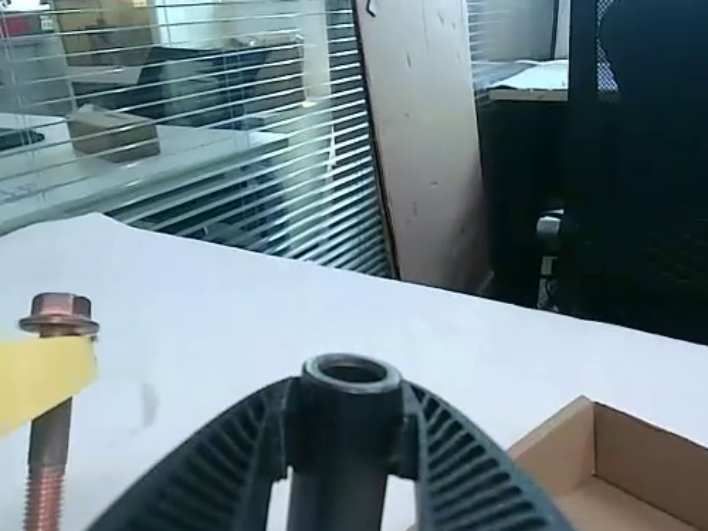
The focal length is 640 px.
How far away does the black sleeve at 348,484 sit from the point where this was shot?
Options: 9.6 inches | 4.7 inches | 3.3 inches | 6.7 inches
4.7 inches
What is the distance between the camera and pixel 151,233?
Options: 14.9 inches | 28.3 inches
28.3 inches
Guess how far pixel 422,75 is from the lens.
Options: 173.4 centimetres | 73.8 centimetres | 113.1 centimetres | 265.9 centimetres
113.1 centimetres
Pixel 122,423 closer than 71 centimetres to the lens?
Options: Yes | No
Yes
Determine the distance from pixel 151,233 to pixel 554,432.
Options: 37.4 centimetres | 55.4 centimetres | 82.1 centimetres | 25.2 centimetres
55.4 centimetres
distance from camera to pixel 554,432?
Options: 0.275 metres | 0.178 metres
0.275 metres
